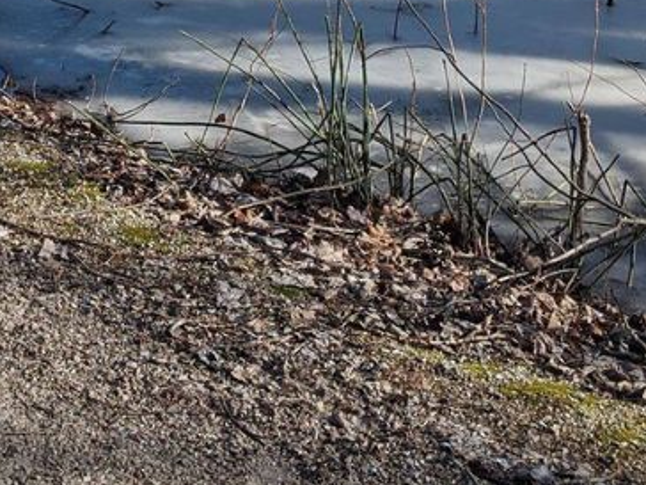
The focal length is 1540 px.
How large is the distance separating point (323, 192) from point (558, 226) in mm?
790

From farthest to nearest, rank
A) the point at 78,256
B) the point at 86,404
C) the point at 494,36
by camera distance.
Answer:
the point at 494,36, the point at 78,256, the point at 86,404

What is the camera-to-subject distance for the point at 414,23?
6.75 metres

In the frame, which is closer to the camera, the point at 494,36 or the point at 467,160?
the point at 467,160

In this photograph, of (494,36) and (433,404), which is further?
(494,36)

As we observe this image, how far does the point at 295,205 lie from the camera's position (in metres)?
5.15

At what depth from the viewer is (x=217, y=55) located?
6097 millimetres

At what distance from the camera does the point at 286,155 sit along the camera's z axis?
5.33 meters

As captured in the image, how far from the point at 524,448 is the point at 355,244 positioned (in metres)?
1.25

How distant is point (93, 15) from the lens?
22.3 feet

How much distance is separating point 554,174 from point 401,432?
2.12 meters

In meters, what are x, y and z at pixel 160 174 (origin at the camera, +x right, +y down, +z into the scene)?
(-0.54, -0.23, 5.14)

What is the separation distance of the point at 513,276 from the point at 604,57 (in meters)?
2.14

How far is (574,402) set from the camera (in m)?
3.99

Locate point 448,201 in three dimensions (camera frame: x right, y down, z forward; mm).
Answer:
(404, -136, 5186)

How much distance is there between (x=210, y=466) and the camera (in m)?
3.52

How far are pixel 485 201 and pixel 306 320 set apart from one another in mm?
1399

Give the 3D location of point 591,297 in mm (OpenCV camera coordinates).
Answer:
(814, 167, 4921)

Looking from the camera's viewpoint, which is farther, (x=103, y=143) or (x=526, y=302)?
(x=103, y=143)

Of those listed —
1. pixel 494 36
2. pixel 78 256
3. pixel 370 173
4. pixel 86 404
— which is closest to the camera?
pixel 86 404

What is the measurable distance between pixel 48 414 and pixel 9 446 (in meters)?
0.17

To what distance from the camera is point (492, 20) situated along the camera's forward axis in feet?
22.5

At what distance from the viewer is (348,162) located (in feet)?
16.9
